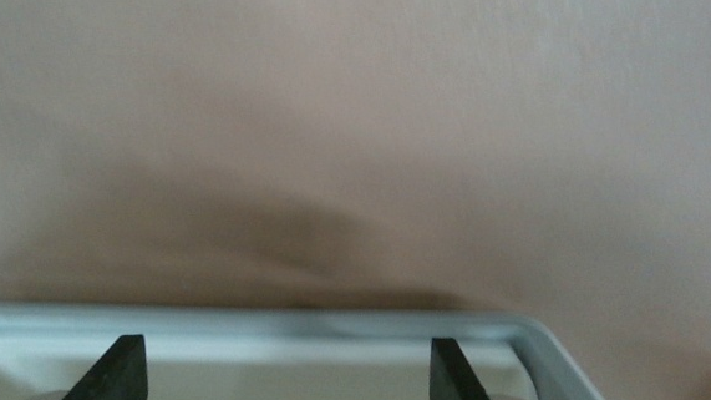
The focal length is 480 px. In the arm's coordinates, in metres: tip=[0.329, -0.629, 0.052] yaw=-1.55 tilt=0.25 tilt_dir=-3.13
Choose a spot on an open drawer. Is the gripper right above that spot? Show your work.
Open drawer: at (291, 328)
Spot straight below the gripper: (296, 275)
Error right in the image ~ -0.002 m
Error up in the image ~ -0.017 m
Image right, in the arm's axes = (cos(yaw), sin(yaw)) = (cos(-1.55), sin(-1.55)) = (0.021, -1.000)
Image up, in the arm's axes = (-sin(yaw), cos(yaw)) = (1.000, 0.021)
Move = error right * image right + error up * image up = -0.002 * (0.021, -1.000) + (-0.017) * (1.000, 0.021) = (-0.017, 0.002) m
New position = tip + move = (0.329, -0.629) + (-0.017, 0.002) = (0.312, -0.627) m
Length of the move = sqrt((-0.017)**2 + 0.002**2) = 0.017 m
Lined up (within 0.02 m)? 0.017 < 0.02, so yes
